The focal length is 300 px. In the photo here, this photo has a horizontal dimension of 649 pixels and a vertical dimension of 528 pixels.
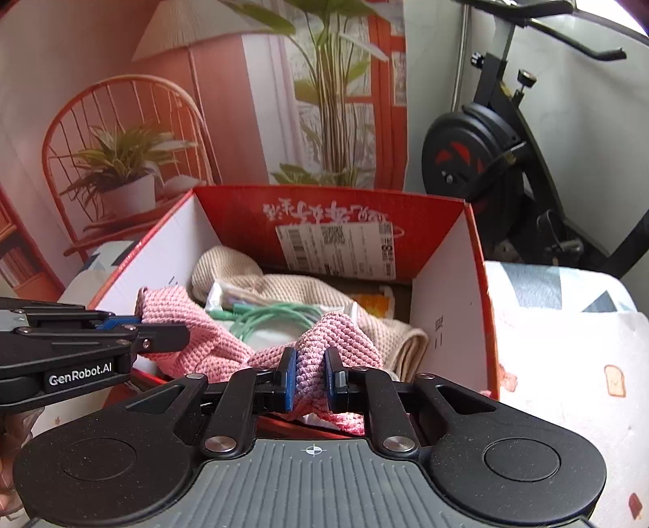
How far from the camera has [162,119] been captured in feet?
1.70

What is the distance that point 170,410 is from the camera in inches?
2.63

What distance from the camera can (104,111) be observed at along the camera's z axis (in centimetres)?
44.4

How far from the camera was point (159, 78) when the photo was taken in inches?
17.79

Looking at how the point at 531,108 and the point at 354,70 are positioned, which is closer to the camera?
the point at 354,70

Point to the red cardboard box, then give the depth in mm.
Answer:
(478, 284), 194 mm

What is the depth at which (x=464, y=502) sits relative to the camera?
0.122 ft

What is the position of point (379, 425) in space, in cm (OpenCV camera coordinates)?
(1.6, 3.3, 6.5)

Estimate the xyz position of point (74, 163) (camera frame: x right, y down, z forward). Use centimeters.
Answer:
(-52.9, -26.9, 48.3)

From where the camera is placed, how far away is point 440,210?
265 millimetres

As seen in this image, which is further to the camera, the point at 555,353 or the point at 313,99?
the point at 313,99

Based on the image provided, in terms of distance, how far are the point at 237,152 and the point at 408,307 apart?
53.0 cm

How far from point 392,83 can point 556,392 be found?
0.72 meters

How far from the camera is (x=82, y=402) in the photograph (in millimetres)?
280

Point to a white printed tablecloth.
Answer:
(568, 357)

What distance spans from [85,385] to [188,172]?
0.64 m

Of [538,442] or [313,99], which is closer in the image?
[538,442]

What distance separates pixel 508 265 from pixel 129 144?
0.75 m

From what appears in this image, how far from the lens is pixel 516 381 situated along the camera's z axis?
24.9 cm
